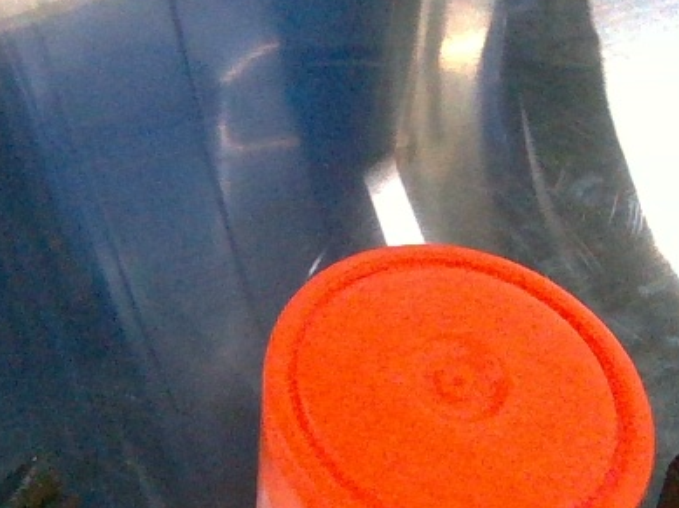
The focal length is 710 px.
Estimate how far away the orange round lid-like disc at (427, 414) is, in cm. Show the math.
True size ≈ 4.7 cm
Edges: (281, 432), (643, 389)
Size in the image = sqrt((643 - 281)^2 + (432 - 389)^2) = 365 px
Depth = focal length * true size / size in the image = 710 * 4.7 / 365 = 9.1 cm
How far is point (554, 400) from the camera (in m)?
0.086
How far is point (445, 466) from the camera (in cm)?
8.1
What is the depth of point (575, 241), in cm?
24.1
